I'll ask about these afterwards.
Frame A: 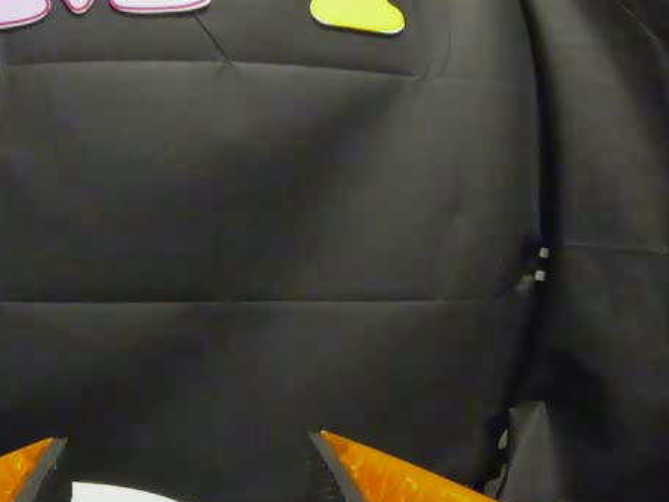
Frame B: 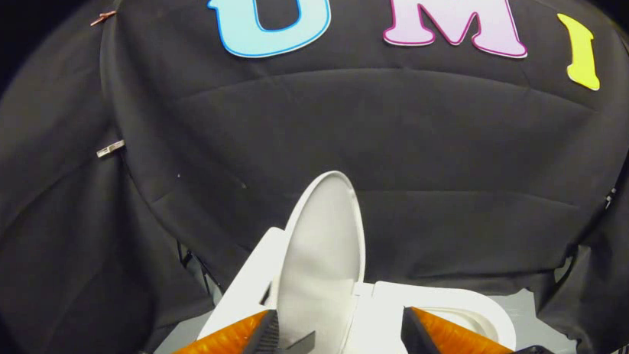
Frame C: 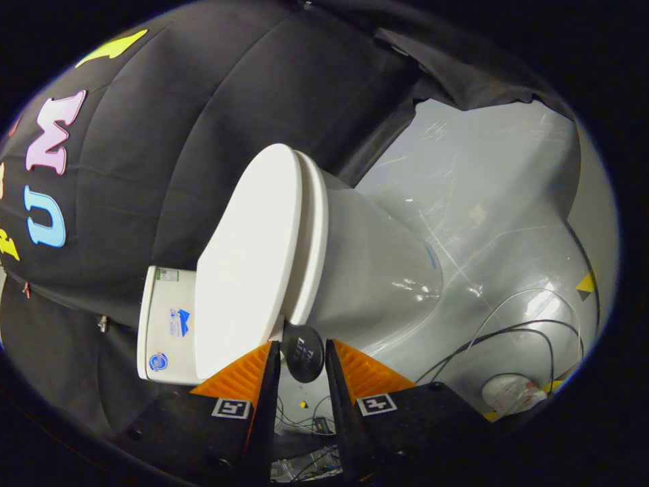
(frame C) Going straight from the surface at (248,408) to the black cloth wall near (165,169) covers 27.9 inches.
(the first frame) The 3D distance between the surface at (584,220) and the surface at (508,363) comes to 12.7 inches.
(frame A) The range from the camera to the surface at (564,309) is 32.0 inches.
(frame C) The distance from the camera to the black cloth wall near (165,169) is 19.8 inches.
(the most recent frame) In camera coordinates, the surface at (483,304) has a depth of 14.7 inches.
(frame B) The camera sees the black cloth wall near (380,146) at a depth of 25.0 inches.
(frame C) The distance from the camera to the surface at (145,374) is 10.1 inches.
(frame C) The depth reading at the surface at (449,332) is 15.8 inches.
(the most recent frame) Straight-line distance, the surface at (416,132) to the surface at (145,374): 42.5 inches.
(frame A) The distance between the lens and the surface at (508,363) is 33.9 inches.
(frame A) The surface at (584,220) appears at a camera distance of 30.4 inches.
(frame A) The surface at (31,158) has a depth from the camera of 21.7 inches.
